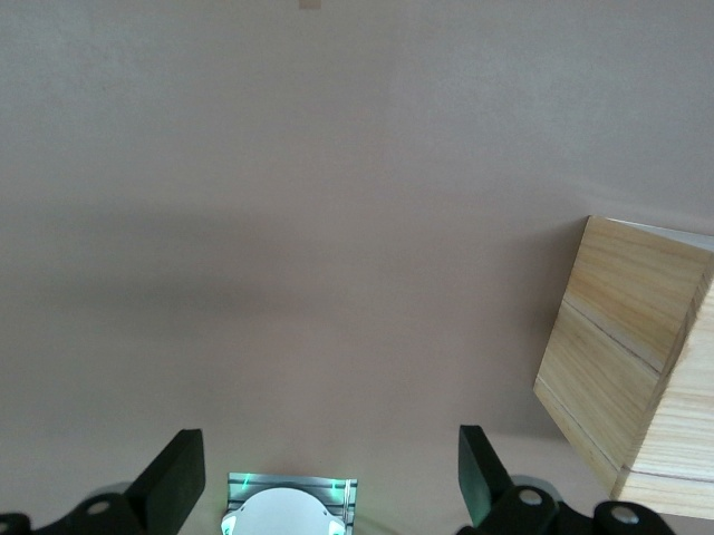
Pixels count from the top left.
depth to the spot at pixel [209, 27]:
466 millimeters
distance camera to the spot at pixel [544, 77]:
490 millimeters
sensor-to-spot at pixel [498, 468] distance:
120 millimeters
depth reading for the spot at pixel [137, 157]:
504 millimeters
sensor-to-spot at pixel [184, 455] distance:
134 millimeters
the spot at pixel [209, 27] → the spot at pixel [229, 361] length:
406 millimeters
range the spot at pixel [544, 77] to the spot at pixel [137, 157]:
481 millimeters
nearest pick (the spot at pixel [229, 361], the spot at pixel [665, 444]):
The spot at pixel [665, 444]
